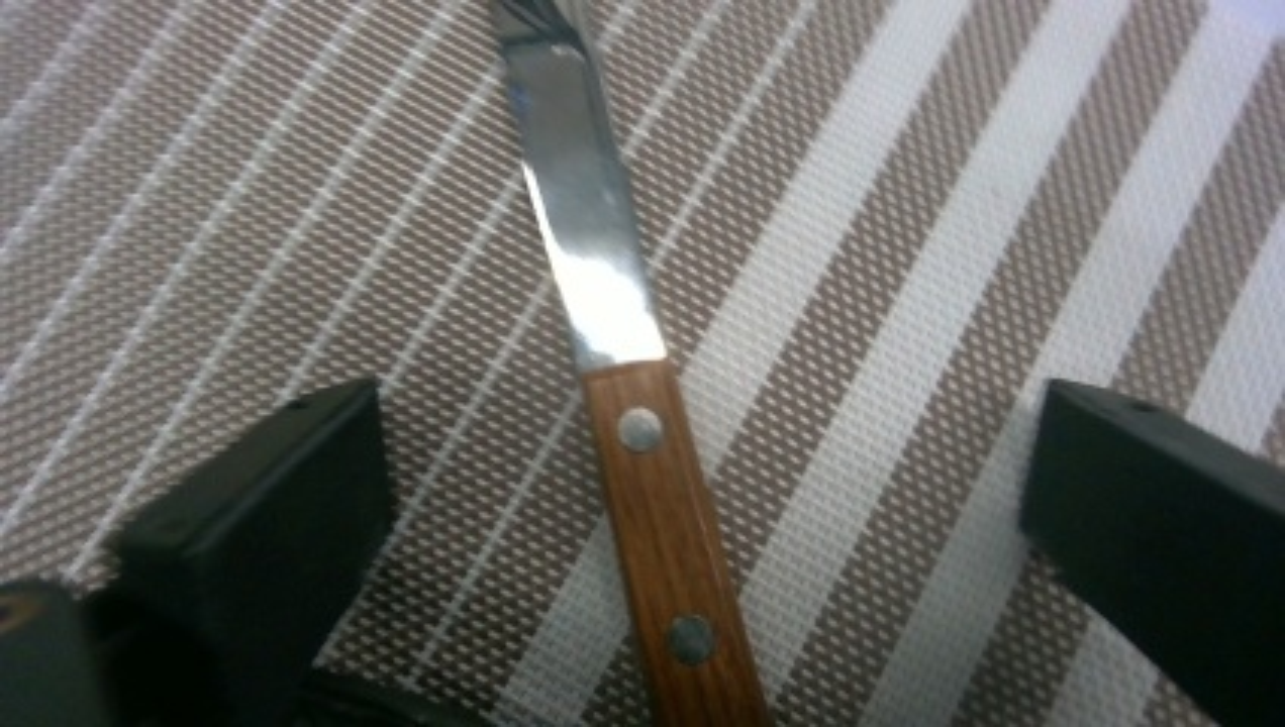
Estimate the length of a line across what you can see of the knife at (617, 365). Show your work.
Real size ≈ 1.2 cm
Edges: (581, 375), (666, 353)
Size in pixels = √((666 - 581)² + (375 - 353)²) = 88 px
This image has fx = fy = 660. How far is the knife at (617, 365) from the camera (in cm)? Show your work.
Depth = focal length × real size / size in pixels = 660 × 1.2 / 88 = 9.0 cm
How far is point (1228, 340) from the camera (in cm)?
9.9
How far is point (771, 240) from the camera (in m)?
0.102
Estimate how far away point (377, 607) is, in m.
0.094
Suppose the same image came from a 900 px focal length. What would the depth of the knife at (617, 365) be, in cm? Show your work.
Depth = focal length × real size / size in pixels = 900 × 1.2 / 88 = 12.3 cm
